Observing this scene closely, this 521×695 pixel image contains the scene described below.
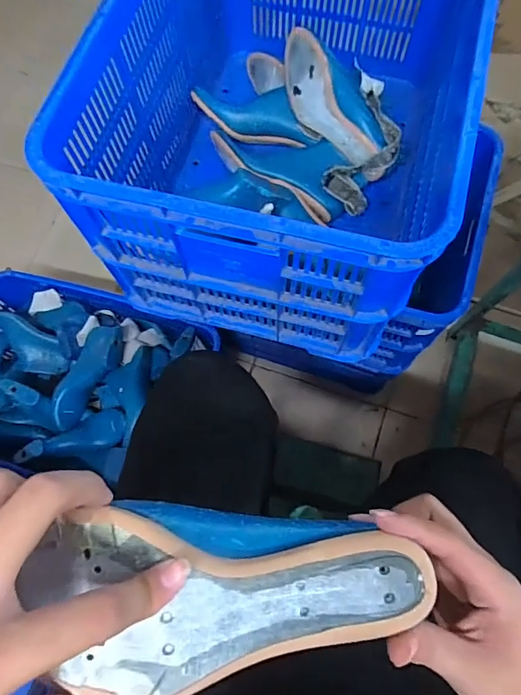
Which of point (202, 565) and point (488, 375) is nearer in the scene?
point (202, 565)

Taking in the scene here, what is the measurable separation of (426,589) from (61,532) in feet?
0.66

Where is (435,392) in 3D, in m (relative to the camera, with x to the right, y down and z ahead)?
(0.489, 0.125, 1.240)

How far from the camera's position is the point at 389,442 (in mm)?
1263

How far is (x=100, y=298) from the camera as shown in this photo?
1134 mm

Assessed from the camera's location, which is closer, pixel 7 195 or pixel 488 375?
pixel 488 375

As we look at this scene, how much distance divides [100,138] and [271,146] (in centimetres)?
32.7

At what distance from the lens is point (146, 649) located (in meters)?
0.21

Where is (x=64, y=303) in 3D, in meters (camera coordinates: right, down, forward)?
(-0.496, -0.110, 1.127)

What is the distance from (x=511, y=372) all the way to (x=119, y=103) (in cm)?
128.4

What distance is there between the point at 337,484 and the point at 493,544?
754 millimetres

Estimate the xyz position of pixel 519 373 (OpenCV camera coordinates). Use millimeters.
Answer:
(770, 78, 1322)

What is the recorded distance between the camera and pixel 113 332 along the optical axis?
1004 millimetres

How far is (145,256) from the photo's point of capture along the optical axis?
536 millimetres

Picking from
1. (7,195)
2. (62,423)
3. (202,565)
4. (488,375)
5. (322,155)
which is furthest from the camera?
(7,195)

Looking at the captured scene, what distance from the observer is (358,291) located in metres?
0.47

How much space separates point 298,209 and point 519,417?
102.2 cm

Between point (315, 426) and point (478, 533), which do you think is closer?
point (478, 533)

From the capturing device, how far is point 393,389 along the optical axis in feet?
4.12

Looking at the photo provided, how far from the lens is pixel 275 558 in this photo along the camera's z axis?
243 mm

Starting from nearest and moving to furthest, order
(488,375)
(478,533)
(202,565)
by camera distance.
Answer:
1. (202,565)
2. (478,533)
3. (488,375)

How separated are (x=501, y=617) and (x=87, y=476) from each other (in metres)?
0.25

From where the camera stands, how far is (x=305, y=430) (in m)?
1.28
